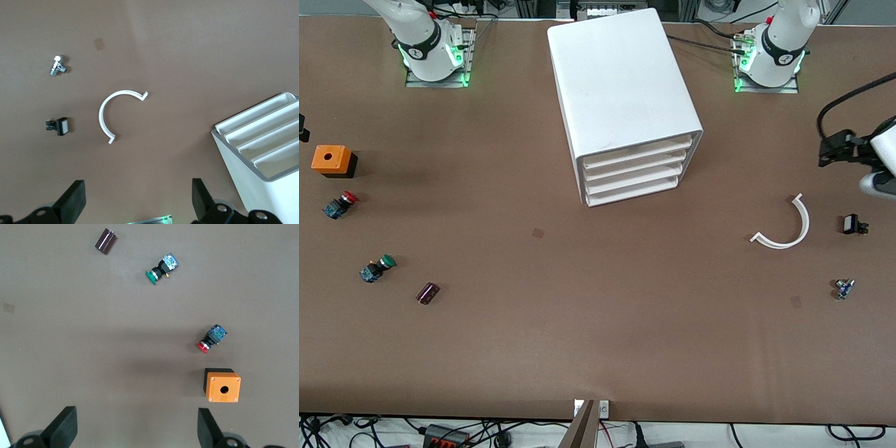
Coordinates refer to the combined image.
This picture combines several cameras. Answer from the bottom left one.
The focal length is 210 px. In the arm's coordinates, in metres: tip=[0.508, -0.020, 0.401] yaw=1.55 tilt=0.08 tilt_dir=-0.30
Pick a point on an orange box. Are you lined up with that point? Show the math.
Orange box: at (223, 386)
Going straight down, the gripper lands at: (150, 330)
Gap right in the picture ≈ 0.193 m
Gap up in the picture ≈ -0.144 m
Picture right, in the arm's axes = (cos(yaw), sin(yaw)) = (cos(1.55), sin(1.55)) = (0.021, 1.000)
Picture up, in the arm's axes = (-sin(yaw), cos(yaw)) = (-1.000, 0.021)
Move = gap right * picture right + gap up * picture up = 0.193 * (0.021, 1.000) + (-0.144) * (-1.000, 0.021) = (0.148, 0.190) m
New position = tip + move = (0.508, -0.020) + (0.148, 0.190) = (0.656, 0.170) m
Length of the move = sqrt(0.148^2 + 0.190^2) = 0.241 m
Lined up (within 0.02 m)? 0.241 >= 0.02, so no
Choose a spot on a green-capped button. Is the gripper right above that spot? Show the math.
Green-capped button: at (161, 267)
Going straight down, the gripper lands at: (150, 330)
Gap right in the picture ≈ 0.031 m
Gap up in the picture ≈ 0.161 m
Picture right, in the arm's axes = (cos(yaw), sin(yaw)) = (cos(1.55), sin(1.55)) = (0.021, 1.000)
Picture up, in the arm's axes = (-sin(yaw), cos(yaw)) = (-1.000, 0.021)
Move = gap right * picture right + gap up * picture up = 0.031 * (0.021, 1.000) + 0.161 * (-1.000, 0.021) = (-0.160, 0.034) m
New position = tip + move = (0.508, -0.020) + (-0.160, 0.034) = (0.348, 0.014) m
Length of the move = sqrt((-0.160)^2 + 0.034^2) = 0.164 m
Lined up (within 0.02 m)? 0.164 >= 0.02, so no
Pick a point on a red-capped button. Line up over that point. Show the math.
Red-capped button: at (210, 339)
Going straight down, the gripper lands at: (150, 330)
Gap right in the picture ≈ 0.158 m
Gap up in the picture ≈ -0.021 m
Picture right, in the arm's axes = (cos(yaw), sin(yaw)) = (cos(1.55), sin(1.55)) = (0.021, 1.000)
Picture up, in the arm's axes = (-sin(yaw), cos(yaw)) = (-1.000, 0.021)
Move = gap right * picture right + gap up * picture up = 0.158 * (0.021, 1.000) + (-0.021) * (-1.000, 0.021) = (0.024, 0.158) m
New position = tip + move = (0.508, -0.020) + (0.024, 0.158) = (0.532, 0.138) m
Length of the move = sqrt(0.024^2 + 0.158^2) = 0.160 m
Lined up already (within 0.02 m)? 0.160 >= 0.02, so no
